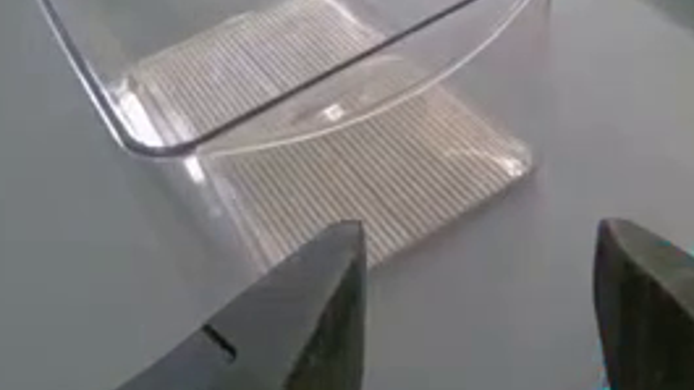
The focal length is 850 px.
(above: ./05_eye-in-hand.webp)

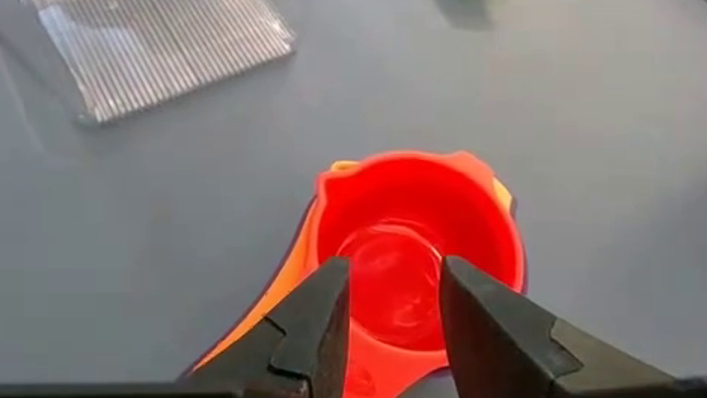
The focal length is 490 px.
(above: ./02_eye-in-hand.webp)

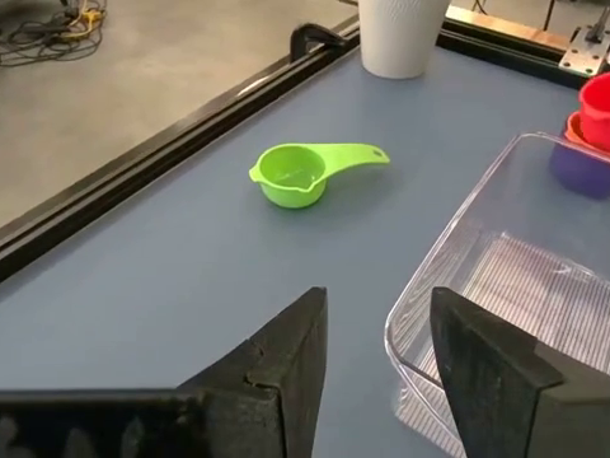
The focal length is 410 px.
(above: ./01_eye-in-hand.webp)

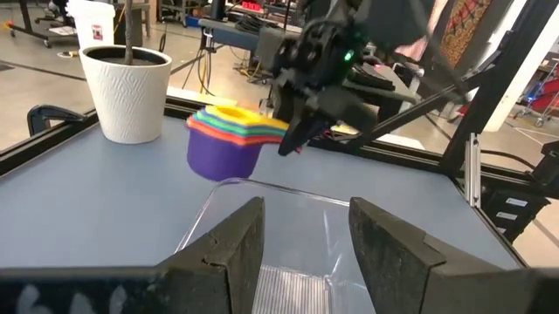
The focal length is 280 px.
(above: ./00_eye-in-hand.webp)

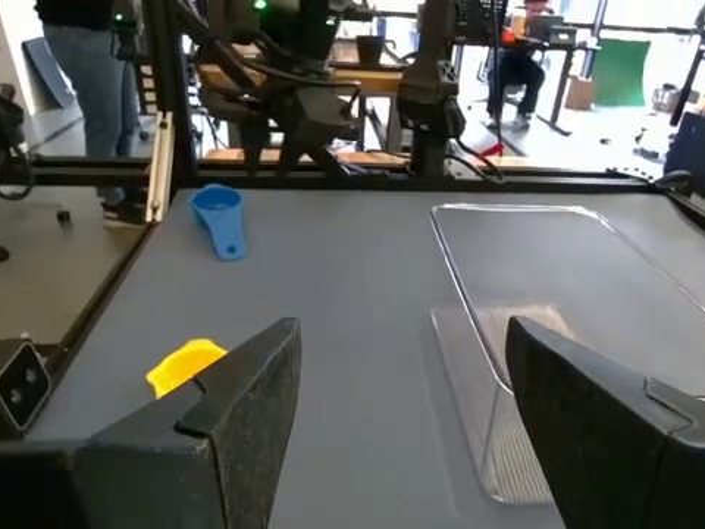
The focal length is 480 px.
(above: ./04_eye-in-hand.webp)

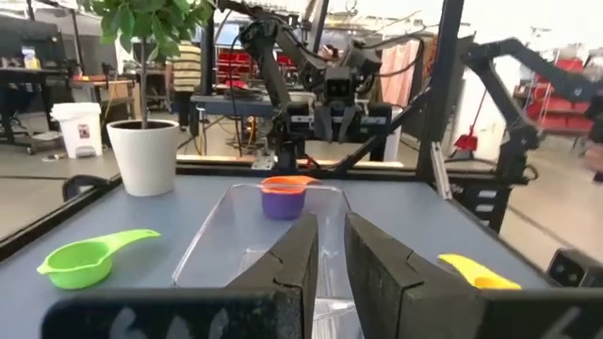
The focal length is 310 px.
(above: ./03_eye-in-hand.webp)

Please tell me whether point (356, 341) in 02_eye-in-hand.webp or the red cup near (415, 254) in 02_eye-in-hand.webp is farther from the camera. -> red cup near (415, 254) in 02_eye-in-hand.webp
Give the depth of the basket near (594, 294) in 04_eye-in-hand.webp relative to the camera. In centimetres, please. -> 49.9
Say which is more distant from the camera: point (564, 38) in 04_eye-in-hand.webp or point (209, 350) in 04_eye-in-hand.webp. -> point (564, 38) in 04_eye-in-hand.webp
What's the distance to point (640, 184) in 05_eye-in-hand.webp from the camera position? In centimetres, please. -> 33.3
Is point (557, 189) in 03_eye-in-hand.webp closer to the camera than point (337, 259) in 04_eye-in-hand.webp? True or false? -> False
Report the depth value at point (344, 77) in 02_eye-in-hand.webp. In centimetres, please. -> 29.1
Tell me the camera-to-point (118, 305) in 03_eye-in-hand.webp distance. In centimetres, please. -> 3.5
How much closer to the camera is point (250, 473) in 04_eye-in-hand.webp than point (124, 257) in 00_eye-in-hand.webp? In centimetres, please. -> 22.2
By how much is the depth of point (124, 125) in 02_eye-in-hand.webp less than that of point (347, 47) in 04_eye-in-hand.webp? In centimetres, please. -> 176.8
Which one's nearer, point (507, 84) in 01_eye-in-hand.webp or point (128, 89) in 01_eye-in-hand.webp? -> point (507, 84) in 01_eye-in-hand.webp
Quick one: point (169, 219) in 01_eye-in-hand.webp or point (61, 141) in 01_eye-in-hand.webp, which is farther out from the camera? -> point (61, 141) in 01_eye-in-hand.webp
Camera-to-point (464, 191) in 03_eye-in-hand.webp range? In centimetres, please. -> 80.0
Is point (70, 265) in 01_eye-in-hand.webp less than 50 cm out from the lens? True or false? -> True
